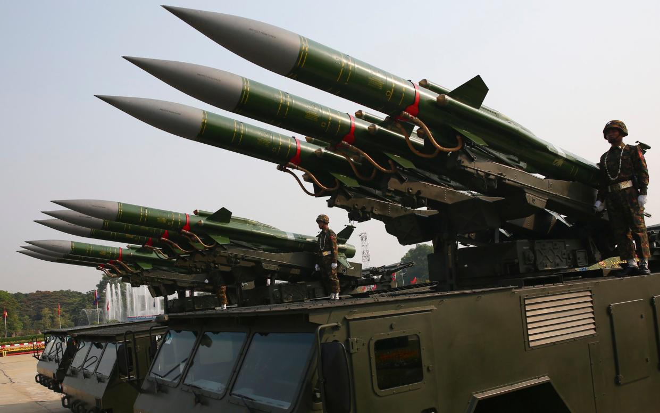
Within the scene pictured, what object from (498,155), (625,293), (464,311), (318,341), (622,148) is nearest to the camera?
(318,341)

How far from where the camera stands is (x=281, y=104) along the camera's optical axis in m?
7.45

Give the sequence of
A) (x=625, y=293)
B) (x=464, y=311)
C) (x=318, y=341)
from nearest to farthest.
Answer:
(x=318, y=341), (x=464, y=311), (x=625, y=293)

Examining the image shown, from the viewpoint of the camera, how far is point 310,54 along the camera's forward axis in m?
6.48

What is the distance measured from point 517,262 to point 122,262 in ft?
48.3

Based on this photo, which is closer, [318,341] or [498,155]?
[318,341]

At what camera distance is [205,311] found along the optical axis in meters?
4.07

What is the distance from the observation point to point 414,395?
301 cm

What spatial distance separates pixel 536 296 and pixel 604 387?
88 cm

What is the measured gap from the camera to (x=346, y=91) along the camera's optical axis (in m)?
6.77

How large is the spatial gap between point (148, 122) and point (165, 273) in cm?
977

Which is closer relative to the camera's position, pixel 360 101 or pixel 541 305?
pixel 541 305

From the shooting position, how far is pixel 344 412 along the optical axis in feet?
8.35

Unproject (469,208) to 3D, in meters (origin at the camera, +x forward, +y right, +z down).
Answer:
(6.09, 1.47, 0.03)

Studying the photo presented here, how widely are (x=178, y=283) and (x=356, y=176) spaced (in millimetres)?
10349

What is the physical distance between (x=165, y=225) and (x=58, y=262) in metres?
6.47

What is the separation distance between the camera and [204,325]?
12.6ft

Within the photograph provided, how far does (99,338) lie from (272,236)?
577cm

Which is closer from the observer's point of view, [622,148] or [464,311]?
[464,311]

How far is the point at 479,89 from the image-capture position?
21.8 feet

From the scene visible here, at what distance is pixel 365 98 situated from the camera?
6.88 m

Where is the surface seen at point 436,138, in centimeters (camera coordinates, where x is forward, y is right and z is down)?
(686, 127, -81)

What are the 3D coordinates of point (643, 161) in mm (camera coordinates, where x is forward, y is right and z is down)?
(5355, 2909, -417)
